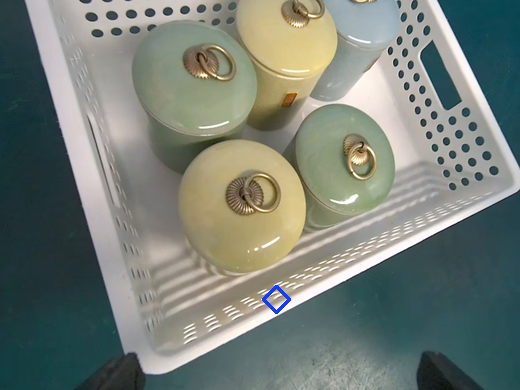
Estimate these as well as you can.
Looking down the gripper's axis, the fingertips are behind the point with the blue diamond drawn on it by 7.5 centimeters.
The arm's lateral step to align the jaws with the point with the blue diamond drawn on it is 0.3 centimeters left.
